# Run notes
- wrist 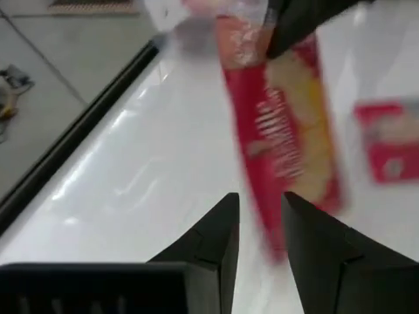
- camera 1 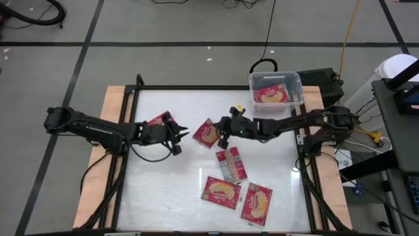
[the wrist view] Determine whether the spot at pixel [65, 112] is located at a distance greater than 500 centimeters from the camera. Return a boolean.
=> false
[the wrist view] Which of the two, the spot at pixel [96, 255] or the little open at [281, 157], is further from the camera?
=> the spot at pixel [96, 255]
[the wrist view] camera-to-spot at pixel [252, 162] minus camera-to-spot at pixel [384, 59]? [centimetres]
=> around -18.1 centimeters
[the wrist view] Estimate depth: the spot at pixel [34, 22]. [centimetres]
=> around 355.7 centimeters
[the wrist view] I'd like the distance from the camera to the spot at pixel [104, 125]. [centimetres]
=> around 40.6 centimeters
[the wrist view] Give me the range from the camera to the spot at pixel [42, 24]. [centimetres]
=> around 341.2 centimeters
